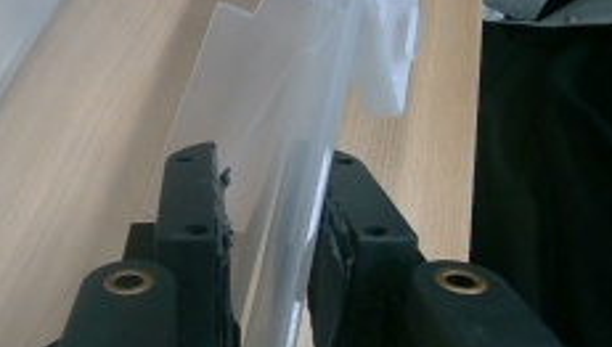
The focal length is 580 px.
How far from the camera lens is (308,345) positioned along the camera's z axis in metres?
0.180

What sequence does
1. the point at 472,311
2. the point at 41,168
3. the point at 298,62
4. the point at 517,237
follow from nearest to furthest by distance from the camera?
1. the point at 472,311
2. the point at 298,62
3. the point at 41,168
4. the point at 517,237

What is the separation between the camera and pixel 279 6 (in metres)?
0.094

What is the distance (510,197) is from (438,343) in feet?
0.748

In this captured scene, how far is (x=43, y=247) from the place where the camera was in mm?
160

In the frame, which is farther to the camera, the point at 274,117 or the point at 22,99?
the point at 22,99

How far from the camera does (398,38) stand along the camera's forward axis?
179 millimetres

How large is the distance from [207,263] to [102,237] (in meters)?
0.106

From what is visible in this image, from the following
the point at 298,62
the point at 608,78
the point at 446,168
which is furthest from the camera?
the point at 608,78

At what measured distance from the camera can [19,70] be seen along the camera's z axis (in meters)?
0.185

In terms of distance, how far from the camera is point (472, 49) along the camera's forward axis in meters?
0.280

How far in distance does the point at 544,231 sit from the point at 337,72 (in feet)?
0.666

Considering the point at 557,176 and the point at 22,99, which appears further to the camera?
the point at 557,176

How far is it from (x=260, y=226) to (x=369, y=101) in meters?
0.083

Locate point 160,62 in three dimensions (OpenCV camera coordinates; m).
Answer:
(-0.054, -0.041, 0.209)

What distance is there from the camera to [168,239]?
76 mm

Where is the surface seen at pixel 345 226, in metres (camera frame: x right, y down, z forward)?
(0.005, 0.008, 0.083)

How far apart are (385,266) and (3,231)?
0.127m

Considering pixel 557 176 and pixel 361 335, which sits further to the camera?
pixel 557 176

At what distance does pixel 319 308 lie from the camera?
0.292ft

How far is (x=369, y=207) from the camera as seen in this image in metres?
0.088

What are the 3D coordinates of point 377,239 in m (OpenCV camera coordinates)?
(0.009, 0.009, 0.078)

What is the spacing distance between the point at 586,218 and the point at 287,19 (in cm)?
20.3
